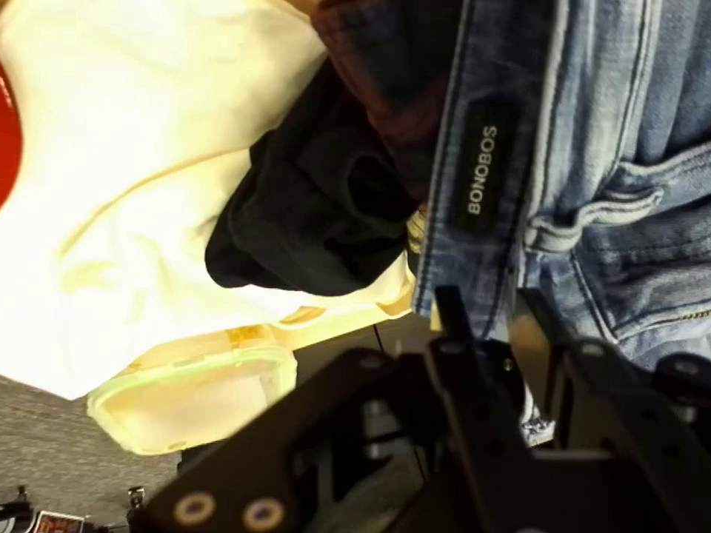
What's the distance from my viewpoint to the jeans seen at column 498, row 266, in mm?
I'd say 189 millimeters.
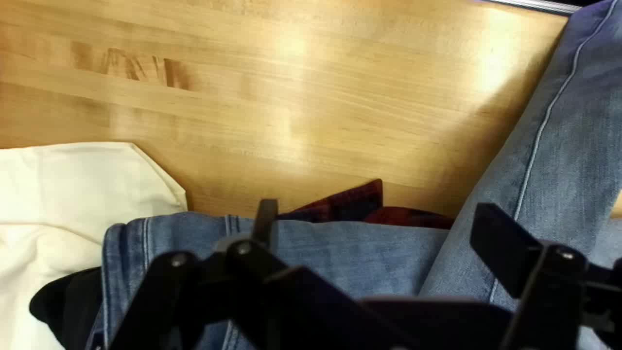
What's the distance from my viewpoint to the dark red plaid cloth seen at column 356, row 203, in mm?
I'd say 371 millimeters.
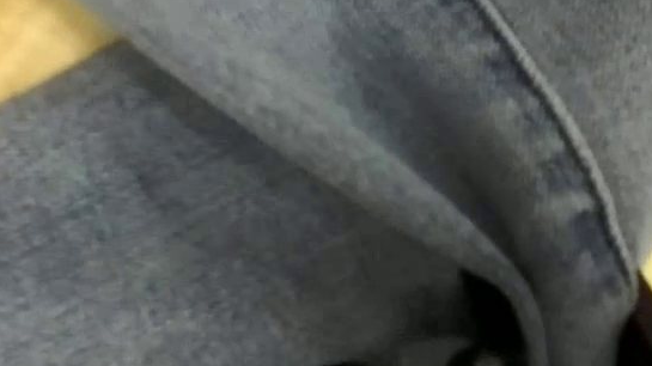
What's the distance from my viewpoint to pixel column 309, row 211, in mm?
I'd say 173 millimeters.
